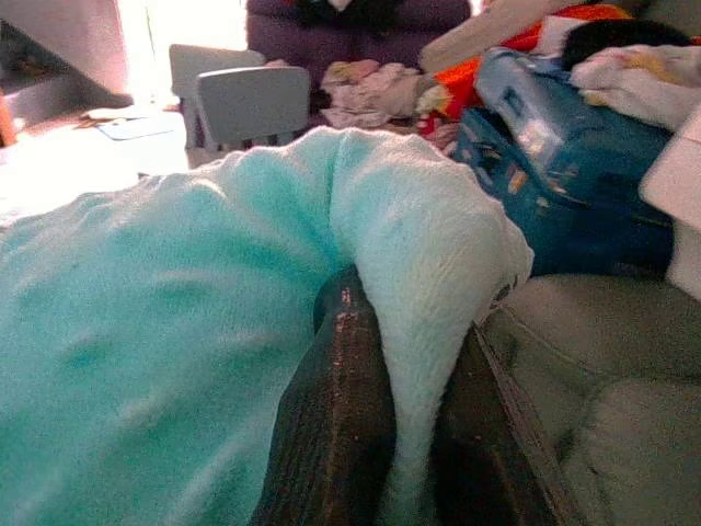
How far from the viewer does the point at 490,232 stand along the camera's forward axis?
0.228ft

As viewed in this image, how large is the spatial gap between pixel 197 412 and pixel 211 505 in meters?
0.02

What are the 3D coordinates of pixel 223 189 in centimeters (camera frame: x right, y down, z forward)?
(-3.3, -1.9, 12.2)

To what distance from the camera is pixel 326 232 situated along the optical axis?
108 millimetres

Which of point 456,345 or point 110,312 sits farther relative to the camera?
point 110,312

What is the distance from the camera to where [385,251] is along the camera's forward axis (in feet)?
0.24

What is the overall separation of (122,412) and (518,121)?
2.995 feet

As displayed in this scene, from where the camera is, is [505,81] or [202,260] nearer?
[202,260]

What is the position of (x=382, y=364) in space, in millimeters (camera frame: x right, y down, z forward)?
(5, 15, 63)

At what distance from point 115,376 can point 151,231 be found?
0.04 meters

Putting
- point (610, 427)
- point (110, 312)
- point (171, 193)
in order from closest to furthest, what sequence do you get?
point (110, 312)
point (171, 193)
point (610, 427)

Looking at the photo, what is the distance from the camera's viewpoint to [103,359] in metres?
0.09

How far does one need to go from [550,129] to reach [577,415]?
45.6 centimetres

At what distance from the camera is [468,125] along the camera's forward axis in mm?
1147

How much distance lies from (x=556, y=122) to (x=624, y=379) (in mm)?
440

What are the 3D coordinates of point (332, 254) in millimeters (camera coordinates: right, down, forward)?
(-3, -1, 108)

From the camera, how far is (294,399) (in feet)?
0.21

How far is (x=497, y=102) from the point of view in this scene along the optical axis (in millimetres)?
992

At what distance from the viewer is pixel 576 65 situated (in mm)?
852

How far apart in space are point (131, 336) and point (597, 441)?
1.562ft

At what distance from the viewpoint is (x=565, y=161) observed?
673mm

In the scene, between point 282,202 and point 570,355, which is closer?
point 282,202

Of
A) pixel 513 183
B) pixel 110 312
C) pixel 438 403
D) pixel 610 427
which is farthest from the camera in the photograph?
pixel 513 183
